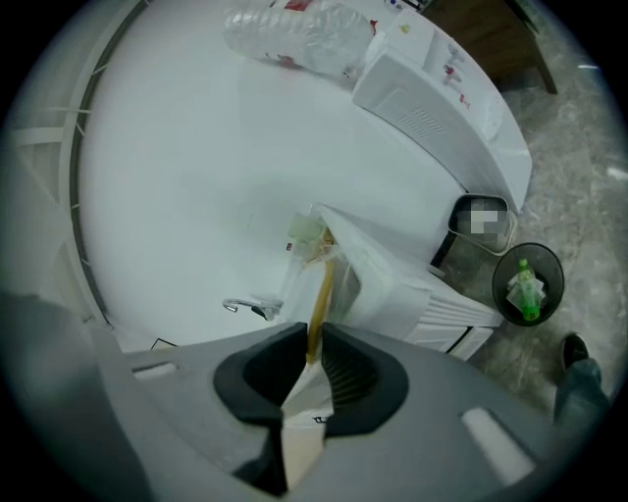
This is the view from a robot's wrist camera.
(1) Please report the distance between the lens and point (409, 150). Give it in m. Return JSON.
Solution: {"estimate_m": 0.477}
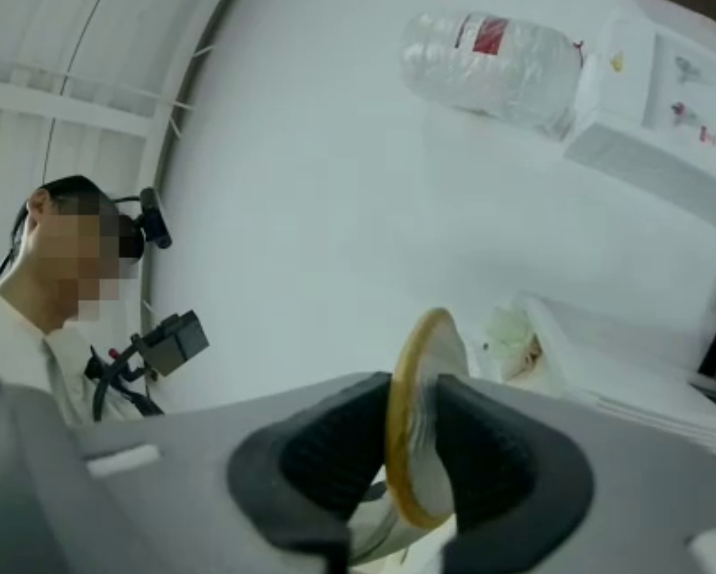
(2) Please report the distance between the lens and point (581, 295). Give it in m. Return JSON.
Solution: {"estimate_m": 0.595}
